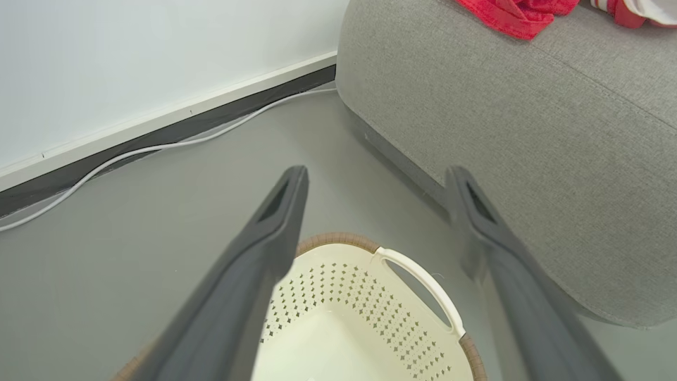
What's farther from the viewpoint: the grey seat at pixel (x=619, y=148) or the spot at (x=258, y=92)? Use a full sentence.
Comparing the grey seat at pixel (x=619, y=148) with the spot at (x=258, y=92), the object at greater depth is the spot at (x=258, y=92).

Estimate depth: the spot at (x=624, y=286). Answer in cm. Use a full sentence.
In camera coordinates, the spot at (x=624, y=286) has a depth of 31.1 cm.

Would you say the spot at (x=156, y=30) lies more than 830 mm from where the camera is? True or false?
false

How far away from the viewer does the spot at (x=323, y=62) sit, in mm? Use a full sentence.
The spot at (x=323, y=62) lies at roughly 653 mm from the camera.

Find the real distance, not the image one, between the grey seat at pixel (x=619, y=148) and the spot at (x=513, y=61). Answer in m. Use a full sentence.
The direct distance between the grey seat at pixel (x=619, y=148) and the spot at (x=513, y=61) works out to 0.122 m.

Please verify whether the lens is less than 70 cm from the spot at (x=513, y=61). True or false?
true

